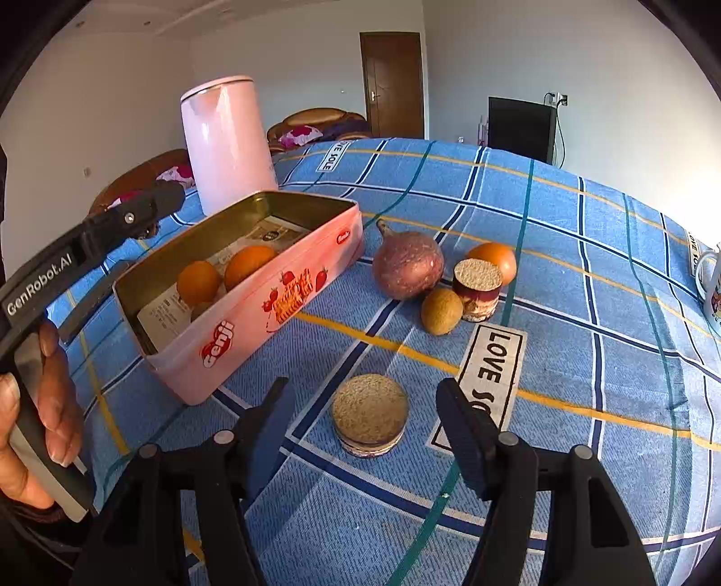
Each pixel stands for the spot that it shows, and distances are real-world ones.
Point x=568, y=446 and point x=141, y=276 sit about 35.2 centimetres from each other.
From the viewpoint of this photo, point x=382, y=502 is 10.1 centimetres away.
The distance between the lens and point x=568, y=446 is 10.4 centimetres.
